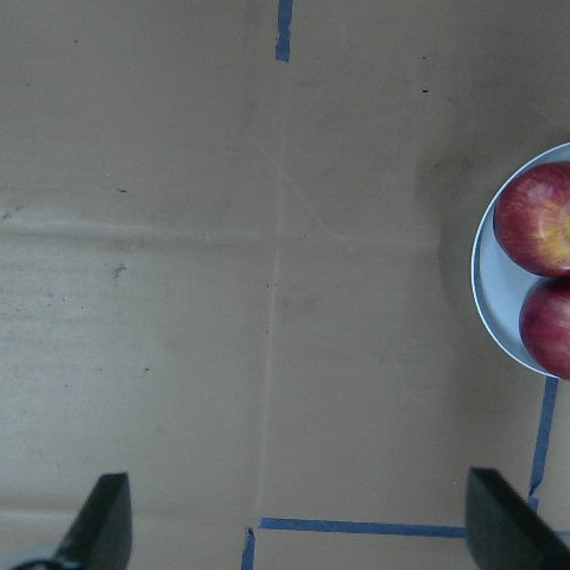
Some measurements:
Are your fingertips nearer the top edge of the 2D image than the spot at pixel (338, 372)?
no

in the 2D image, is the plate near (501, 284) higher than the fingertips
yes

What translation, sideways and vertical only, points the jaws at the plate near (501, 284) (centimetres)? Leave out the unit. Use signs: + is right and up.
(17.5, 3.2)

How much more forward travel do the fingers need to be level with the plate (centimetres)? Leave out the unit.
26.7

